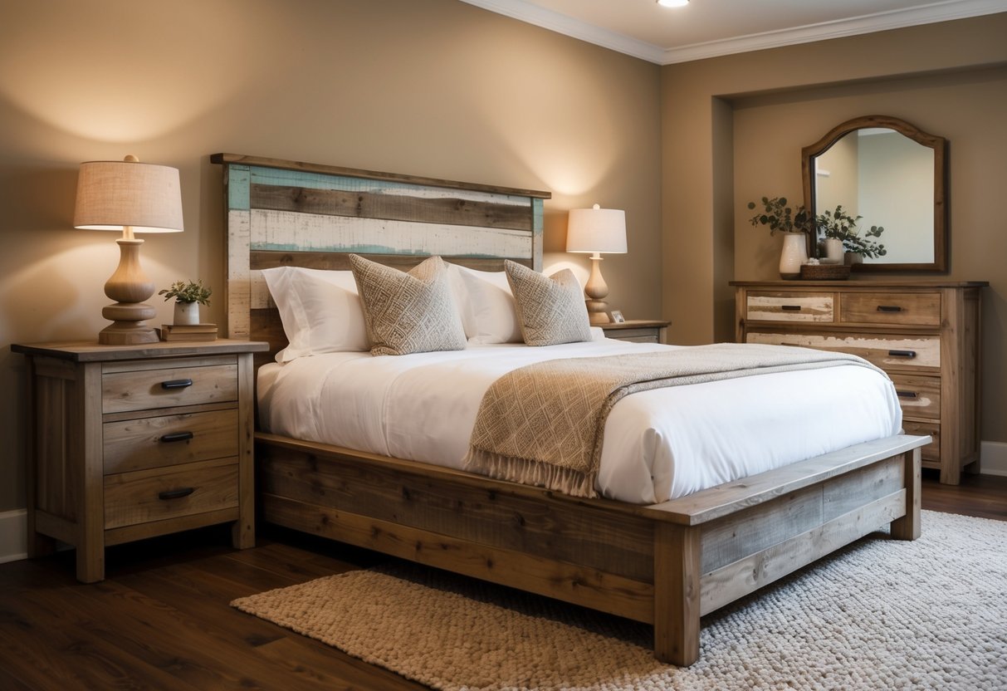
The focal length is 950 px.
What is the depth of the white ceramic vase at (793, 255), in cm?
547.3
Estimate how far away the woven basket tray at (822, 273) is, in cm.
525.8
